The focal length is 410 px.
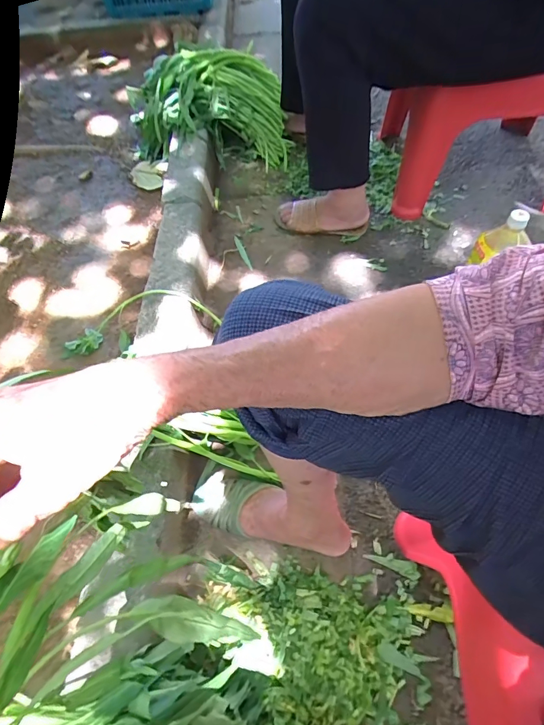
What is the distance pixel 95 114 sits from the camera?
1.284m

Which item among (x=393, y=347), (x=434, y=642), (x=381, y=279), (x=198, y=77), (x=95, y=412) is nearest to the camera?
(x=95, y=412)

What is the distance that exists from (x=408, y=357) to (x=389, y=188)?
1011mm

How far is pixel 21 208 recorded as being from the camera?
43.32 inches

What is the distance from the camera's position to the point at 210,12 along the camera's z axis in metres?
1.394

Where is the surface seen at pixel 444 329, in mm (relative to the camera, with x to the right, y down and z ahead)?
(102, -19, 243)

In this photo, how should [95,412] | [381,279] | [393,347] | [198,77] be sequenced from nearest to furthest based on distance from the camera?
[95,412] → [393,347] → [381,279] → [198,77]

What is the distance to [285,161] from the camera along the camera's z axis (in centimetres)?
114.3

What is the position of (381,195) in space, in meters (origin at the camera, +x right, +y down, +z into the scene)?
(0.290, -0.441, 1.086)

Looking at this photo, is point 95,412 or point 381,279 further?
point 381,279

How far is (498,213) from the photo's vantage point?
1033mm

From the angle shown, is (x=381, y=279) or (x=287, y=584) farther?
(x=381, y=279)

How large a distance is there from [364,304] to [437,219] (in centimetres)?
92.7

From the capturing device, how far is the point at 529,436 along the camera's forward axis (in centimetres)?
27.4

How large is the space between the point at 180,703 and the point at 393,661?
297 mm

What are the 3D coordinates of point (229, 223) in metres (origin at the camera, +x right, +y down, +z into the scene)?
(-0.112, -0.364, 1.076)

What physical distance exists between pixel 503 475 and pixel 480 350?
9.2 centimetres

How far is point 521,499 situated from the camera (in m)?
0.272

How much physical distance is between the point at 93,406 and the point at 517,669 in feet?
1.197

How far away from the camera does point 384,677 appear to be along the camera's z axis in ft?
1.807

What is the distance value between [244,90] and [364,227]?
509 mm

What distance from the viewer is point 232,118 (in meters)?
1.109

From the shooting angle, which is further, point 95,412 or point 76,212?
point 76,212
